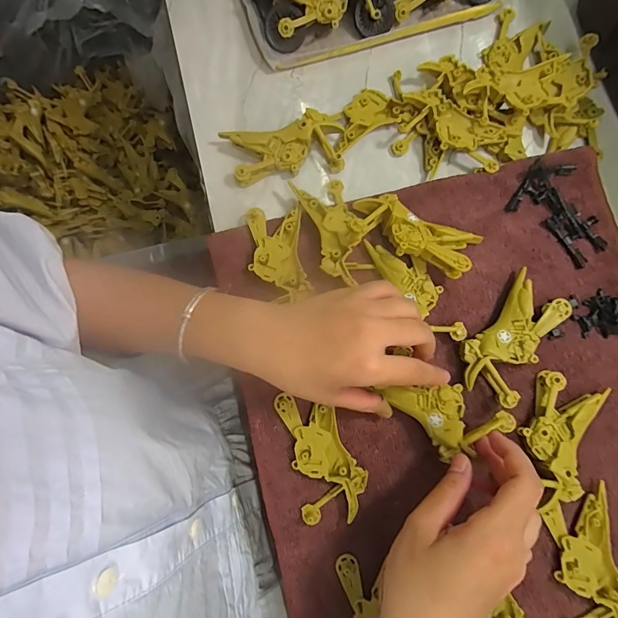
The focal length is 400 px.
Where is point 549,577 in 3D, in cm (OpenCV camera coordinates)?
(17.7, 19.7, 29.0)

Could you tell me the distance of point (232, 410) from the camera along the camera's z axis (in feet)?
1.285

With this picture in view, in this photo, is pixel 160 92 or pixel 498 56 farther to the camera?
pixel 160 92

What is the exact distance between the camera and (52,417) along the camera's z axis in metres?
0.190

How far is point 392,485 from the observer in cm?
30.3

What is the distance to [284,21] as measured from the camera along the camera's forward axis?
34.9 cm

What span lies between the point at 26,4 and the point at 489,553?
0.773 metres

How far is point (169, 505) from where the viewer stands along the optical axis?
0.782 ft

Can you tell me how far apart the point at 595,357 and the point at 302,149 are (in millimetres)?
296

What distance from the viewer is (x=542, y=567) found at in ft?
0.959

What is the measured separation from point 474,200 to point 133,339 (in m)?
0.299

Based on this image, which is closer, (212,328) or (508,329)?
(212,328)

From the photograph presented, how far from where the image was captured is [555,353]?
316 millimetres

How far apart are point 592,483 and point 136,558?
0.315m

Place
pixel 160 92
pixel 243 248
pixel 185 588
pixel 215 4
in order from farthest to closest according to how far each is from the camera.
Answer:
pixel 160 92 → pixel 215 4 → pixel 243 248 → pixel 185 588

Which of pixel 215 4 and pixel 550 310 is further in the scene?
pixel 215 4

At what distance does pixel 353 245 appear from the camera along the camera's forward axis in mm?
328

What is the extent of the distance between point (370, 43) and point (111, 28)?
0.449 metres

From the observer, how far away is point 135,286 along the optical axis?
30.0 cm

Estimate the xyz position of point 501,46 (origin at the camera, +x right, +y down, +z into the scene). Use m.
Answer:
(0.177, -0.241, 0.358)

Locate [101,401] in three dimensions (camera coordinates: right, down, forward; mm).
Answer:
(-113, 51, 219)

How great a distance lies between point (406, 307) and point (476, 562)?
148 millimetres

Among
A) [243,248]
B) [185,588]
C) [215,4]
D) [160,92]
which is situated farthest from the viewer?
[160,92]
